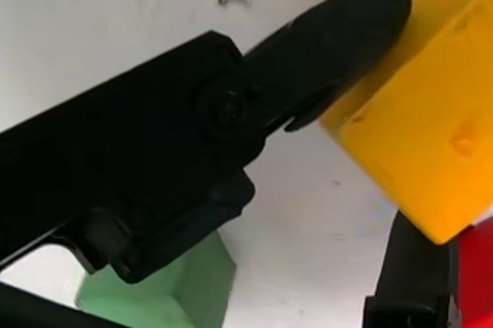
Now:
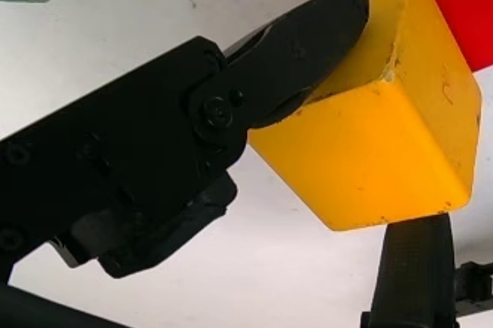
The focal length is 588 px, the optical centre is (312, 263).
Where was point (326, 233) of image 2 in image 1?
out of view
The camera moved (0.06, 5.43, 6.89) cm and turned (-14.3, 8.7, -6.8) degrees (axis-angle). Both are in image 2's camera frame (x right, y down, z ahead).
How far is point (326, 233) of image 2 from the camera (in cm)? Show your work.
In image 1: out of view, so can't triangulate
Estimated depth ≈ 39.6 cm
